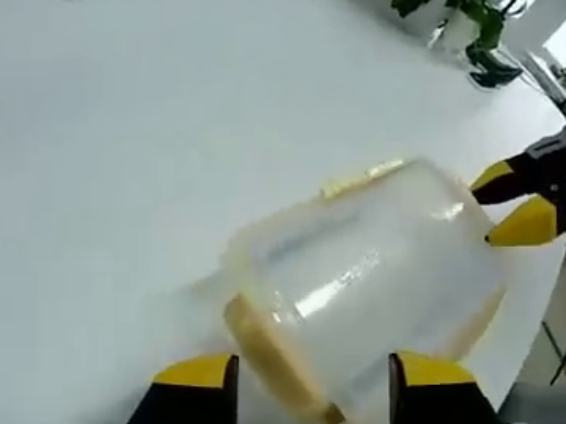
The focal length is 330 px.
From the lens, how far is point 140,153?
0.715ft

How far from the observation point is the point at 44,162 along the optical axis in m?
0.183

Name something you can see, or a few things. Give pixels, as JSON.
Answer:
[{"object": "white round table", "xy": [41, 132]}]

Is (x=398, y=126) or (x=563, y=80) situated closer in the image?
(x=398, y=126)

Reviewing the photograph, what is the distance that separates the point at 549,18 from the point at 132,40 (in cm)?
592.1

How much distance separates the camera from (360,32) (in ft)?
1.576

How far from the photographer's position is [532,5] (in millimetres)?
3351

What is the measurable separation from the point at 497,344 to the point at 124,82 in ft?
1.346

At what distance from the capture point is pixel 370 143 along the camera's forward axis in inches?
12.70

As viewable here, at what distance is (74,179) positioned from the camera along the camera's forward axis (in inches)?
7.42

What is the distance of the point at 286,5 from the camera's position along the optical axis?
43.2 cm

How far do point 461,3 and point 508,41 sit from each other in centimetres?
520.9

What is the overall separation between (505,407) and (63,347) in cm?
35.1

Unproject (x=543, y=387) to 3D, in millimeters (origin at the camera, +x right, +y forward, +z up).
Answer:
(237, 210, -173)

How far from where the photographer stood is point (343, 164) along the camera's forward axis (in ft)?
0.953

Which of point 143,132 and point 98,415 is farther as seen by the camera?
point 143,132

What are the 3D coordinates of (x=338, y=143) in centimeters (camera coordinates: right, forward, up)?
(5.1, 30.4, 6.4)
